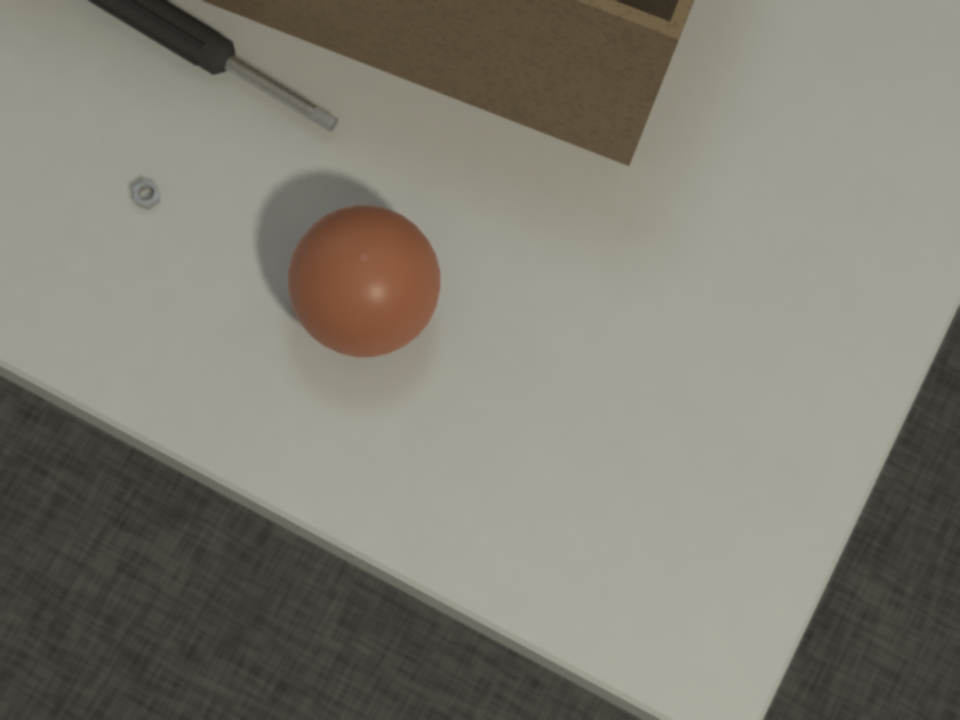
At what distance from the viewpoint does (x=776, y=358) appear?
0.712 meters

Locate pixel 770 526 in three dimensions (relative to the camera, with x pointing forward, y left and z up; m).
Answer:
(0.695, -0.110, -0.063)

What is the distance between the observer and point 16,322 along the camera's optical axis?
2.289ft

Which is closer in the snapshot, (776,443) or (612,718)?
(776,443)

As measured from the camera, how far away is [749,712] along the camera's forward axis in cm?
67.7

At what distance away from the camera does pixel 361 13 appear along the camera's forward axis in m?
0.689

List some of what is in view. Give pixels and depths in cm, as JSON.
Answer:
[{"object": "ball", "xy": [364, 281], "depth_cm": 65.2}]

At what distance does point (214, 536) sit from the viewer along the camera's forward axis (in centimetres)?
157.9

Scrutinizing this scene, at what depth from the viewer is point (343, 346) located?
2.191 feet

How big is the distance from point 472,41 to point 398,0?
0.031m

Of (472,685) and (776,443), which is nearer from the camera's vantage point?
(776,443)

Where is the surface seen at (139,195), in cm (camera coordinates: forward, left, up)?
(71.3, 13.3, 6.4)

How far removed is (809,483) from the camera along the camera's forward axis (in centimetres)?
70.1

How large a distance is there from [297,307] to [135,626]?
3.106 ft

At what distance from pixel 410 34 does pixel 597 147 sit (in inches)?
3.49

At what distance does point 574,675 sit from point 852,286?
0.618ft

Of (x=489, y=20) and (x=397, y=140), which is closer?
(x=489, y=20)

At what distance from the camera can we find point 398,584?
698 millimetres
